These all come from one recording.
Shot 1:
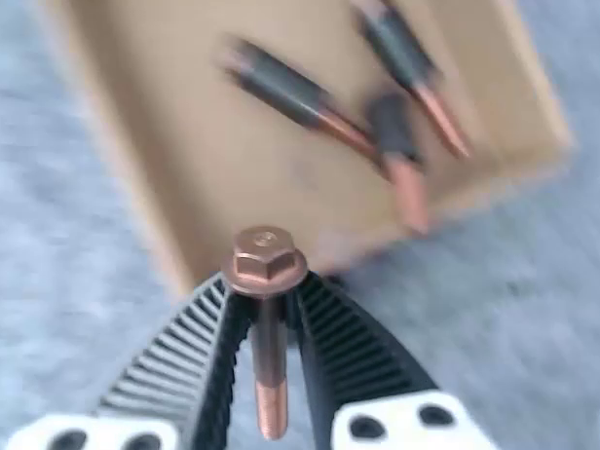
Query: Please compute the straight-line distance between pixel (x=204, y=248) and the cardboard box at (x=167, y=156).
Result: 4.0 centimetres
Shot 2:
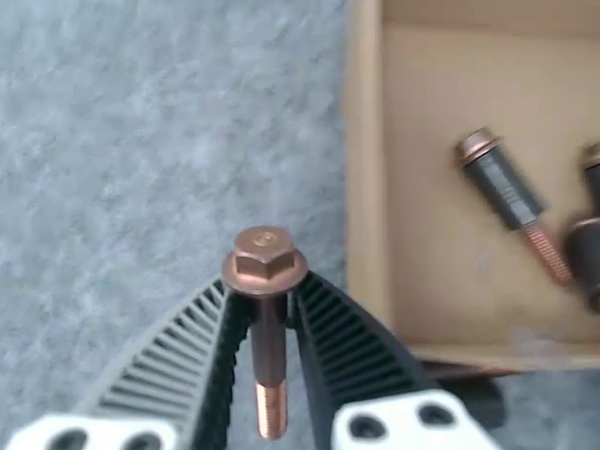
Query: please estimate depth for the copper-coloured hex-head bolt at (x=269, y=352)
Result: 11.7 centimetres
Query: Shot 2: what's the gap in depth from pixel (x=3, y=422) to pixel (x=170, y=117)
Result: 3.2 centimetres
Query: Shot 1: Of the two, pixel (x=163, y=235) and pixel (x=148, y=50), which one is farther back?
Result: pixel (x=148, y=50)
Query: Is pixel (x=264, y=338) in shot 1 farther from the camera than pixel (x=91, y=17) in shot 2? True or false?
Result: false
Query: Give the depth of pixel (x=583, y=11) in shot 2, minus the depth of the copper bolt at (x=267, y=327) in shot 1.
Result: 9.0 centimetres
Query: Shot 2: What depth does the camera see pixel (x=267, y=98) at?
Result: 18.8 centimetres
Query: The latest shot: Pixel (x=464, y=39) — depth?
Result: 19.8 centimetres
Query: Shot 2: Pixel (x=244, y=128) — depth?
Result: 18.3 centimetres
